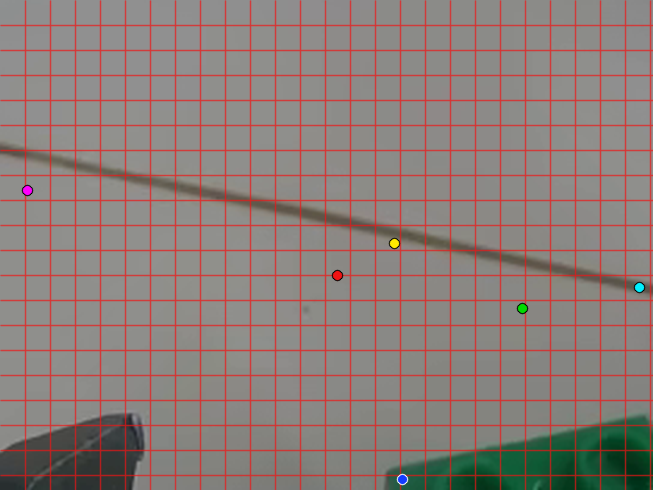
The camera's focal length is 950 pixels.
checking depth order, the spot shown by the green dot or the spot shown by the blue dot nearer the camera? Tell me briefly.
the spot shown by the blue dot
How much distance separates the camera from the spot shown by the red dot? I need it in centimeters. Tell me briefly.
16.0 centimetres, roughly.
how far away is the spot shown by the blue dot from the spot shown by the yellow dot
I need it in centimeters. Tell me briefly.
The distance is about 6.8 centimetres.
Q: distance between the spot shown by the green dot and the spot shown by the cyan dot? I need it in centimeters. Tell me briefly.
About 2.2 centimetres, straight-line.
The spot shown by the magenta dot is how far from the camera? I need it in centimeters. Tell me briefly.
The depth is 17.3 centimetres.
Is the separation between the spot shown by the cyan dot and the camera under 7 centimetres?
No
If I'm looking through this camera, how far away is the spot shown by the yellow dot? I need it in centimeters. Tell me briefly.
It's 16.5 centimetres away.
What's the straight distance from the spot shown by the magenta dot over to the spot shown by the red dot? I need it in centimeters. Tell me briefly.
About 5.8 centimetres apart.
